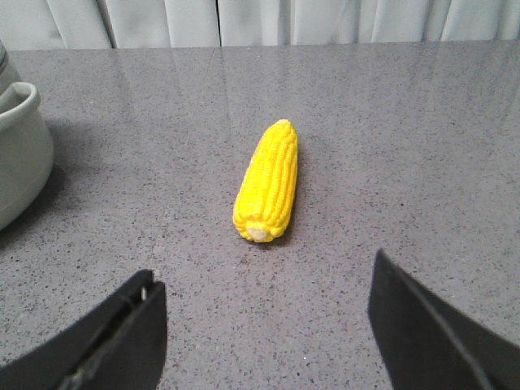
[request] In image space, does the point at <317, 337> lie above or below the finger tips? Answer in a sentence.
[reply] The point at <317, 337> appears below the finger tips in the frame.
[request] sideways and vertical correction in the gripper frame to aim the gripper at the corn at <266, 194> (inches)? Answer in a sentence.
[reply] The alignment correction needed for the corn at <266, 194> in the tool frame is 0.1 inches to the right and 2.4 inches down.
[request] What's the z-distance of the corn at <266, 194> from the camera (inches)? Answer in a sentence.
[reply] The corn at <266, 194> appears at a camera distance of 13.8 inches.
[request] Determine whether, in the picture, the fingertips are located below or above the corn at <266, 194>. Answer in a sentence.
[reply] The fingertips appear below the corn at <266, 194> in the picture.
